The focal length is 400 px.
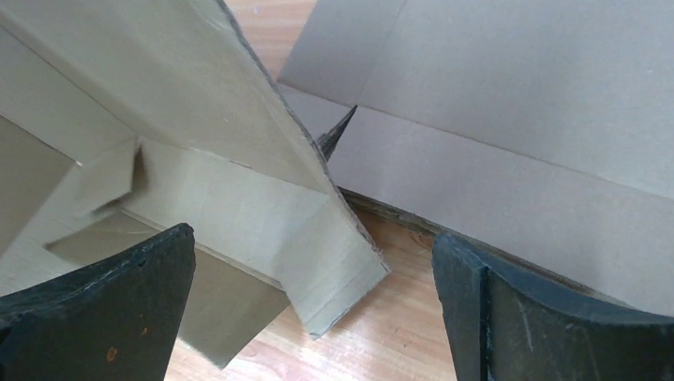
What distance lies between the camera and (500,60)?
8.49 inches

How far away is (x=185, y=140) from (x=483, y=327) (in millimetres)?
241

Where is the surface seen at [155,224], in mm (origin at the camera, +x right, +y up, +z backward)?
(-134, -25, -292)

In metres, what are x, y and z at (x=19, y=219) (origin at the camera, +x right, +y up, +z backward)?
(-0.206, -0.019, -0.253)

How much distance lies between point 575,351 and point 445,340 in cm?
14.8

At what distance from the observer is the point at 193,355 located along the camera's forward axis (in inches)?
9.91

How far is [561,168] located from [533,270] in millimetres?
57

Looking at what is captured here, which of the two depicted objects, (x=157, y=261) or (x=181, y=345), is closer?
(x=157, y=261)

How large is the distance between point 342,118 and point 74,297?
0.589ft

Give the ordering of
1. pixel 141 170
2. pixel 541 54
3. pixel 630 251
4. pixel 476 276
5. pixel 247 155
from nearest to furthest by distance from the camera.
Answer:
1. pixel 476 276
2. pixel 630 251
3. pixel 541 54
4. pixel 247 155
5. pixel 141 170

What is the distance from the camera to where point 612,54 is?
0.195 m

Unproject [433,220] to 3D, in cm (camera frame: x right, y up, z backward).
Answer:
(4.3, -1.3, -17.9)

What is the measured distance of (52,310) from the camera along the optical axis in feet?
0.239

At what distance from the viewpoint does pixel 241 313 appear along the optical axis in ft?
0.732

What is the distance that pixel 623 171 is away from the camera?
179 mm

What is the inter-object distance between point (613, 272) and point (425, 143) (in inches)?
3.95

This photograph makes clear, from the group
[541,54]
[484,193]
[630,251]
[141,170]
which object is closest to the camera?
[630,251]

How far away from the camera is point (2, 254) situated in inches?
9.74

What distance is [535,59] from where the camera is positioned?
0.208 m

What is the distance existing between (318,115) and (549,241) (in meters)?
0.141

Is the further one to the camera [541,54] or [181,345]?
[181,345]

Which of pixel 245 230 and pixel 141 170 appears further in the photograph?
pixel 141 170

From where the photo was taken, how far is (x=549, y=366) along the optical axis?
0.229ft
